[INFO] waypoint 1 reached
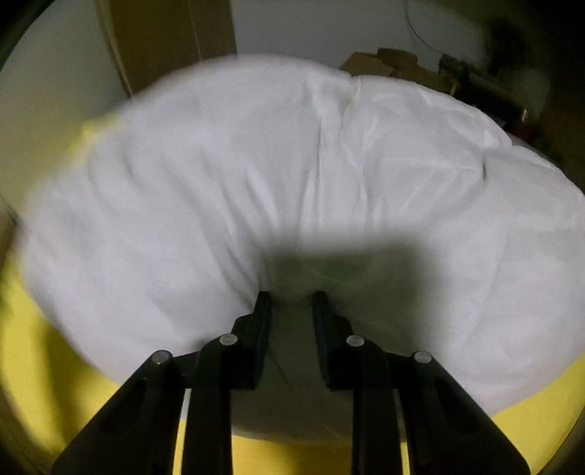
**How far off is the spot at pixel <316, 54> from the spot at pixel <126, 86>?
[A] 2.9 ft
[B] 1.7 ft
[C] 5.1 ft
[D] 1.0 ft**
[C] 5.1 ft

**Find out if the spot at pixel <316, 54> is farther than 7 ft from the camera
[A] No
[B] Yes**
[A] No

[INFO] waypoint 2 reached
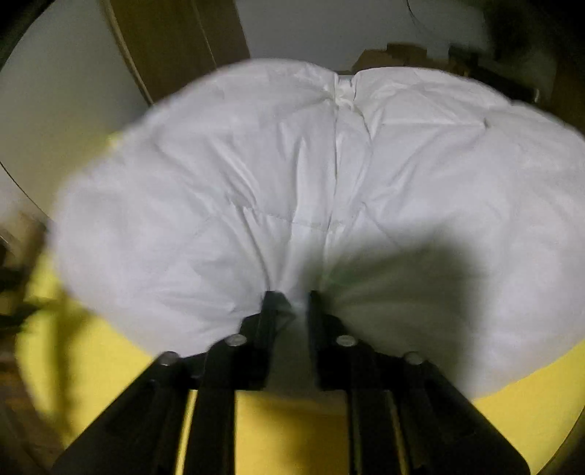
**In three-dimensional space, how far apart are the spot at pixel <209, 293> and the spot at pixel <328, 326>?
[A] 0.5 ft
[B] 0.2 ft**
[B] 0.2 ft

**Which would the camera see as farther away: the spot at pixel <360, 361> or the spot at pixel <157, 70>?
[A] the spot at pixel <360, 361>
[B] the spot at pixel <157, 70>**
[B] the spot at pixel <157, 70>

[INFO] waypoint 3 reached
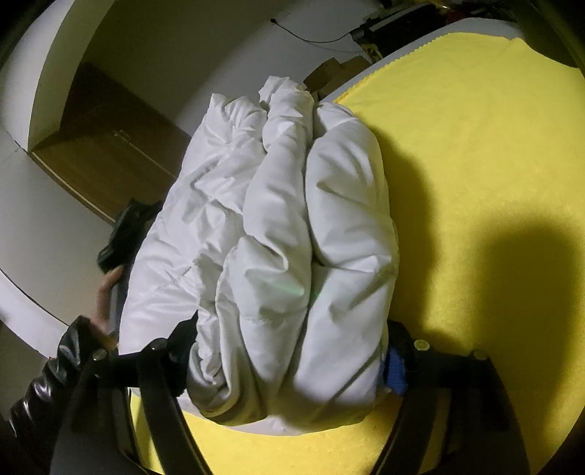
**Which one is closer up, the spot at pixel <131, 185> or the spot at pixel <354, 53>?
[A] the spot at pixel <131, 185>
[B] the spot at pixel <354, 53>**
[A] the spot at pixel <131, 185>

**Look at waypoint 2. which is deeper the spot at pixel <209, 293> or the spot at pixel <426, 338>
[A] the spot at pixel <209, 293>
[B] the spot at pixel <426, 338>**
[A] the spot at pixel <209, 293>

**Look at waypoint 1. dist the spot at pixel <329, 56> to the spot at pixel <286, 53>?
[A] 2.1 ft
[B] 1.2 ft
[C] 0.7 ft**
[B] 1.2 ft

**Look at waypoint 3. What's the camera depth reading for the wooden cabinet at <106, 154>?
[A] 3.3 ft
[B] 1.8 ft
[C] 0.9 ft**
[A] 3.3 ft

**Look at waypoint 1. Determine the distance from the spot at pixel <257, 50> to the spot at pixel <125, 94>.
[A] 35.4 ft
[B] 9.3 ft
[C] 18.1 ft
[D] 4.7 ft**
[D] 4.7 ft

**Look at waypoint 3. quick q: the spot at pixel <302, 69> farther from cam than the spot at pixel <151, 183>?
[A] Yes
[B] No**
[A] Yes

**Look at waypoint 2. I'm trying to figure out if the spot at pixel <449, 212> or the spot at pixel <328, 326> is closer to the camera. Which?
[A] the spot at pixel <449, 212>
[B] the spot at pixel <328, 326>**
[B] the spot at pixel <328, 326>

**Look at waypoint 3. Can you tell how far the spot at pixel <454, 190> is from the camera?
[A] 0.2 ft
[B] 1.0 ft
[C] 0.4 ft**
[C] 0.4 ft

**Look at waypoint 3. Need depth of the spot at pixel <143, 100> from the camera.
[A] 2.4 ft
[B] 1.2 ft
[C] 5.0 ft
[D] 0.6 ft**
[C] 5.0 ft

